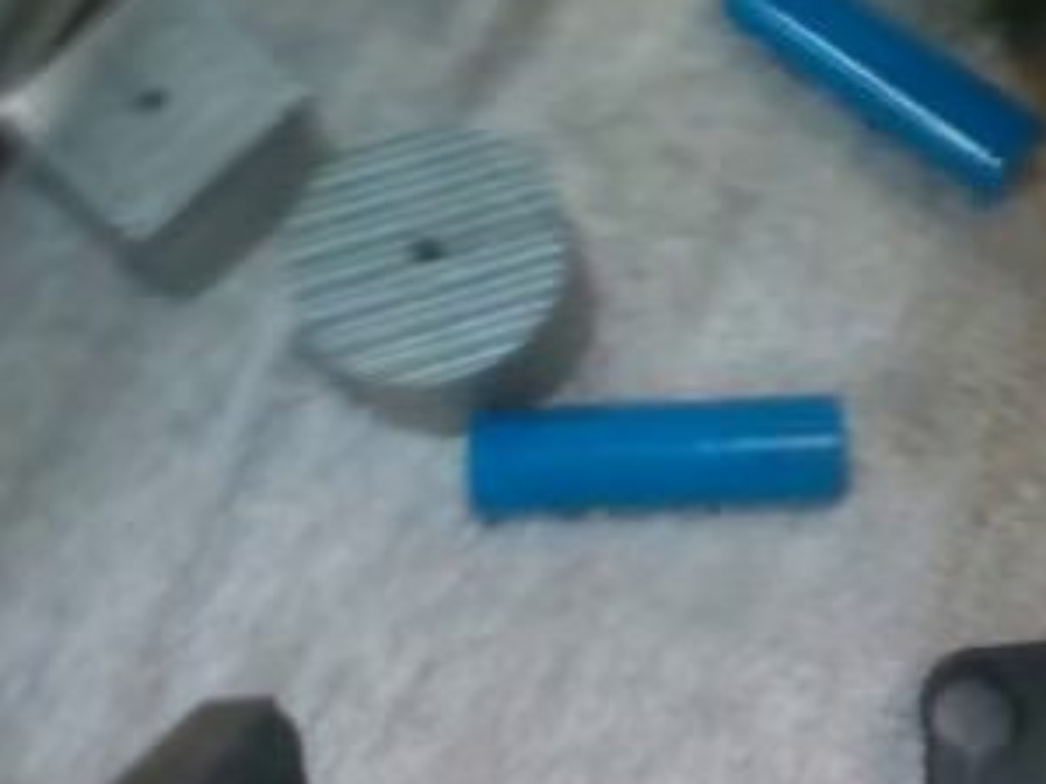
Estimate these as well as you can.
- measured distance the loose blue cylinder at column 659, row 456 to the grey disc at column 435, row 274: 5 cm.
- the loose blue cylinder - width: 2 cm.
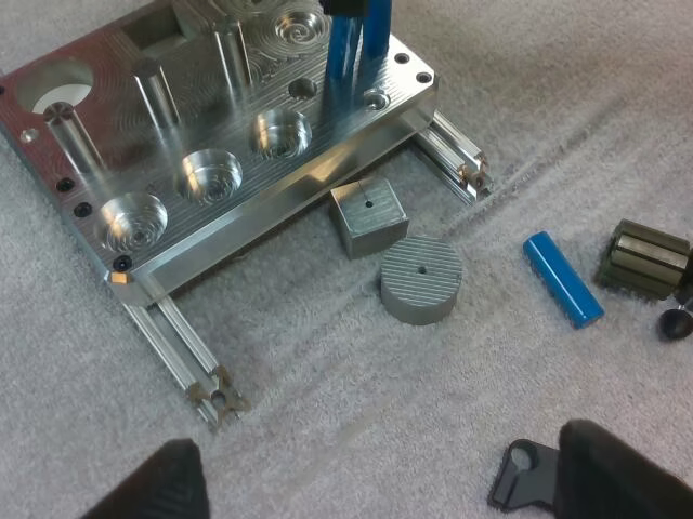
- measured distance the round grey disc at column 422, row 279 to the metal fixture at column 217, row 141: 15 cm.
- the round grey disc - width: 5 cm.
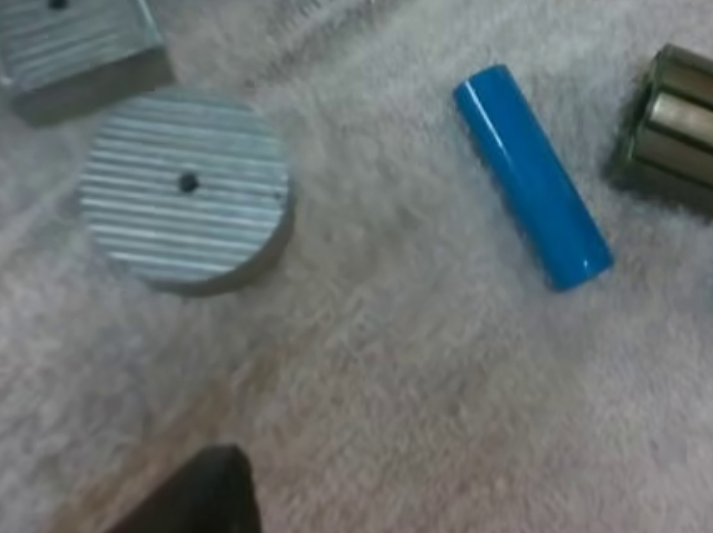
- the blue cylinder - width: 2 cm.
